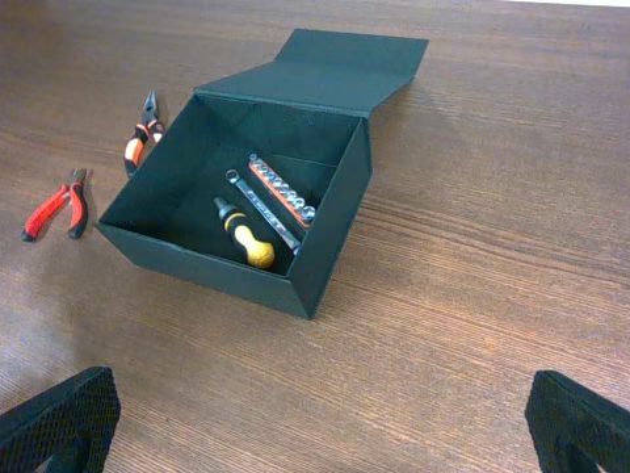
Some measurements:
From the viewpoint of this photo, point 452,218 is 41.8 centimetres away.
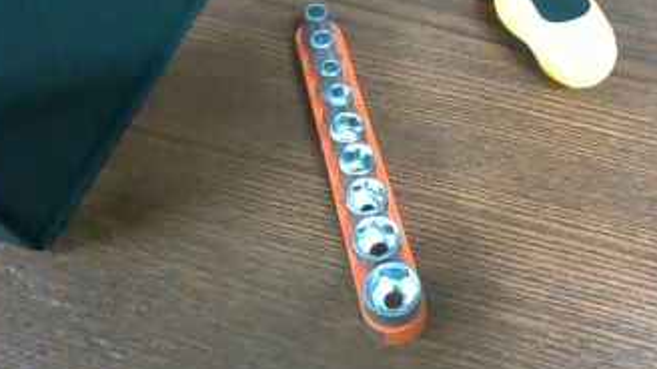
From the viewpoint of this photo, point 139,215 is 22.0 centimetres away.
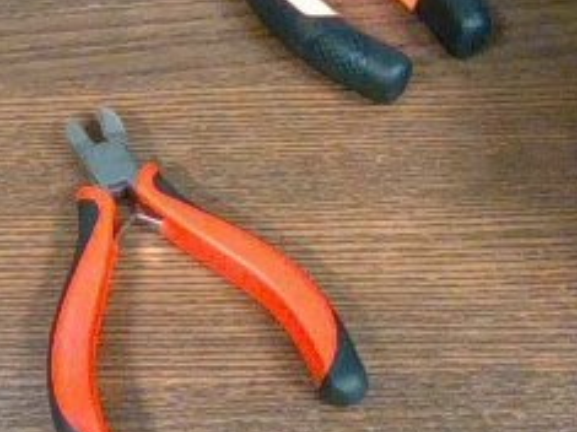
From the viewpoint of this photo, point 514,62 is 26.3 centimetres away.
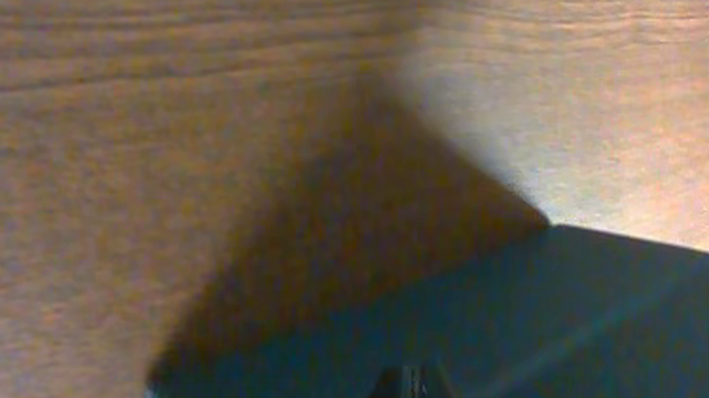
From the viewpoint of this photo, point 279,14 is 20.2 centimetres away.
